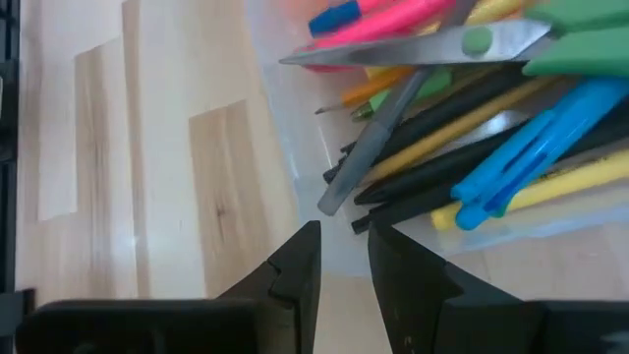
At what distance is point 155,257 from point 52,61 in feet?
0.544

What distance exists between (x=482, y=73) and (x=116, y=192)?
20.2cm

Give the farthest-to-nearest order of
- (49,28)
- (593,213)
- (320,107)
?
(49,28)
(320,107)
(593,213)

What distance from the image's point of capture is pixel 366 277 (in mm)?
144

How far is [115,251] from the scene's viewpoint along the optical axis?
186 millimetres

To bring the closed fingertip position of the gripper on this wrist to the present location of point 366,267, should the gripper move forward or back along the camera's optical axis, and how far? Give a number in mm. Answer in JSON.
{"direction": "forward", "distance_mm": 36}

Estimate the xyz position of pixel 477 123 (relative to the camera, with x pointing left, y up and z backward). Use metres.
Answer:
(-0.063, 0.022, -0.125)

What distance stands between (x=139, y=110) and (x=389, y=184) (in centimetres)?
15.9

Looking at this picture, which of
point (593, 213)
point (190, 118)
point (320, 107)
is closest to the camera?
point (593, 213)

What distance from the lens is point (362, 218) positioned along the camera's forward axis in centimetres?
14.3

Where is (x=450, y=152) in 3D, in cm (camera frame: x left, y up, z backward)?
(-5.3, 1.1, -12.7)

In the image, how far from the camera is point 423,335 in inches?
2.63

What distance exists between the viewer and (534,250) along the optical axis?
0.127 meters

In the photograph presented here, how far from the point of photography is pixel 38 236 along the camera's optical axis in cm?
20.5

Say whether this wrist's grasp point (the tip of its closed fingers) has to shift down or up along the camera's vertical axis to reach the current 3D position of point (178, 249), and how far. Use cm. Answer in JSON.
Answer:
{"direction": "down", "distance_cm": 1.9}

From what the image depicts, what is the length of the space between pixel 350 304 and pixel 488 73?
111 millimetres

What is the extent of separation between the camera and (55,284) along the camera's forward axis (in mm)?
195

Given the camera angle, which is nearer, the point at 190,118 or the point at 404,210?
the point at 404,210

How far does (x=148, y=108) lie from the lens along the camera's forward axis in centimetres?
19.4

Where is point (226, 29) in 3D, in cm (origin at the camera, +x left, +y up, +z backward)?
(5.2, 8.8, -18.6)

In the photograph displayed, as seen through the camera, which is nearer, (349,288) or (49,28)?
(349,288)

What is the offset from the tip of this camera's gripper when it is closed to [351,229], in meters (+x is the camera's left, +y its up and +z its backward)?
(-0.006, -0.004, -0.040)

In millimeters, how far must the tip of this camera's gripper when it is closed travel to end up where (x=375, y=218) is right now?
29

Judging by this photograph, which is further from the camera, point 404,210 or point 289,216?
point 289,216

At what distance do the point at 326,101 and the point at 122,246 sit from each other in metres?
0.143

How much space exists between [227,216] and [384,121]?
3.73 inches

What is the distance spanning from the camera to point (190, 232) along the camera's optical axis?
0.173 meters
